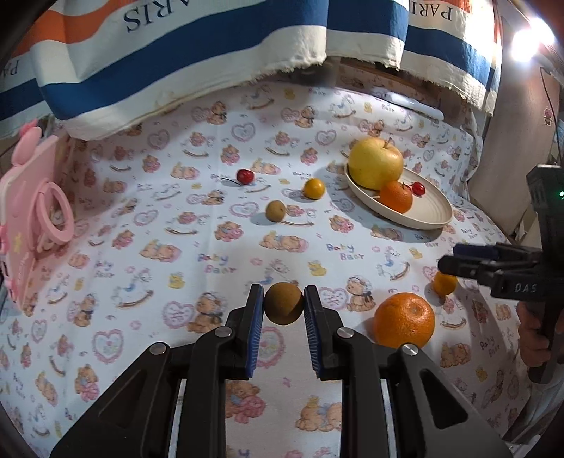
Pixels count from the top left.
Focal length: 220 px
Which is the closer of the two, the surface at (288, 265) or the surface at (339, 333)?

The surface at (339, 333).

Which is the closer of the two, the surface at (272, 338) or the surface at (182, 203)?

The surface at (272, 338).

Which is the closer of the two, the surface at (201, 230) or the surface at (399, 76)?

The surface at (201, 230).

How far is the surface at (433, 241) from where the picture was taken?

Approx. 24.6 cm.

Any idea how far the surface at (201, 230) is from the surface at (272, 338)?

Approx. 14.1 cm.

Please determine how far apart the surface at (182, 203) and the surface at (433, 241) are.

Approx. 34.7 cm.

